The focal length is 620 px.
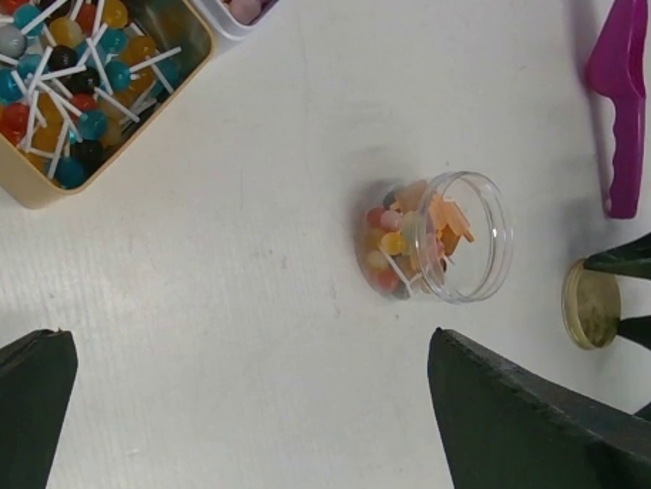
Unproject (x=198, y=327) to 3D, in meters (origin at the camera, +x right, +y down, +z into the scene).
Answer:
(-0.070, 0.045, 0.331)

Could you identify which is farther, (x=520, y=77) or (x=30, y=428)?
(x=520, y=77)

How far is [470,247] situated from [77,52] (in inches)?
11.10

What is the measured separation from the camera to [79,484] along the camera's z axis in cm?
28.1

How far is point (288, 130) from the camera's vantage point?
0.385 meters

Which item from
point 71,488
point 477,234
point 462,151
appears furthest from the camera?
point 462,151

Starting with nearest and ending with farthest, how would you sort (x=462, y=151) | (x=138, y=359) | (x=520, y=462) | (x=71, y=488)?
(x=520, y=462) < (x=71, y=488) < (x=138, y=359) < (x=462, y=151)

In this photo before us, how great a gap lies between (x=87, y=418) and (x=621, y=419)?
255mm

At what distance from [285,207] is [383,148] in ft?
0.321

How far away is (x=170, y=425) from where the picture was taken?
0.316 meters

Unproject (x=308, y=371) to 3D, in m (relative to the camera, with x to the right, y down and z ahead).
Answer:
(-0.012, 0.078, 0.379)

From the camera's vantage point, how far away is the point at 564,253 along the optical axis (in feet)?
1.892

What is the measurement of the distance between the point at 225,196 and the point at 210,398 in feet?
0.373

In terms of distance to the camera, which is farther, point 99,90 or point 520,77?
point 520,77

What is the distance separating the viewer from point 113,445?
29.4 centimetres

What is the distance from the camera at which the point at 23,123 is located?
0.866 feet

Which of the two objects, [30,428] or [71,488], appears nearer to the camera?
[30,428]

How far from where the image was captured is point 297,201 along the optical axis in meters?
0.385

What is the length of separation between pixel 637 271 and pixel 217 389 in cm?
37.6

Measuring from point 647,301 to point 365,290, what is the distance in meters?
0.397

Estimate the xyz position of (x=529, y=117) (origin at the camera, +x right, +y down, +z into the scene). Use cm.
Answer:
(17.2, -10.8, 55.7)

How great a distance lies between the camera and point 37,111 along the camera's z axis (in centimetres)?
26.6

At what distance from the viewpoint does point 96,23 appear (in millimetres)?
287
